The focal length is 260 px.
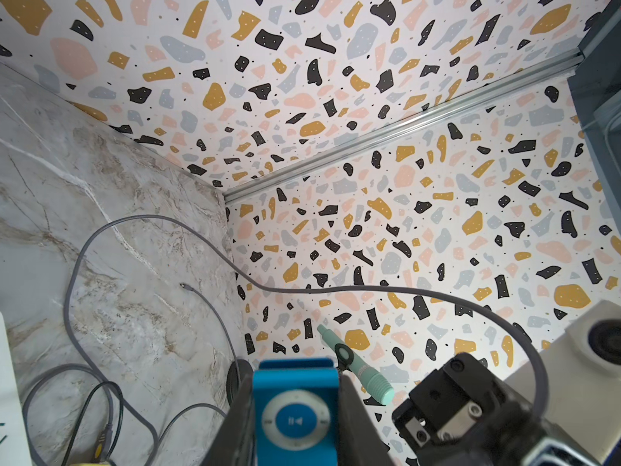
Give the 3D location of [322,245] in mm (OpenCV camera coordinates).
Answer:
(31, 36, 776)

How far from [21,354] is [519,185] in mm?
979

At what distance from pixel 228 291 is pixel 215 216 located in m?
0.201

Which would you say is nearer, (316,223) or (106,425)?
(106,425)

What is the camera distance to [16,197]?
0.303 metres

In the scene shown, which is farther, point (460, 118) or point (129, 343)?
point (460, 118)

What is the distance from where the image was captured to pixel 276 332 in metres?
0.768

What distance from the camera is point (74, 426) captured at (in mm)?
295

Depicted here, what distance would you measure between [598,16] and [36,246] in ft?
3.464

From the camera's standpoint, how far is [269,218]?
2.683 feet

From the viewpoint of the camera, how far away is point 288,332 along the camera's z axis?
0.763 meters

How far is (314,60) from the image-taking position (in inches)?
19.35

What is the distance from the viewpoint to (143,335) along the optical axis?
1.366ft

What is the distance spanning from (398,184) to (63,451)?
0.805 metres

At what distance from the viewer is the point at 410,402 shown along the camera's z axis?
0.577 ft

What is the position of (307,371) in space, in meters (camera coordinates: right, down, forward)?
(-0.001, 0.040, 0.078)

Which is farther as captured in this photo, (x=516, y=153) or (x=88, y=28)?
(x=516, y=153)
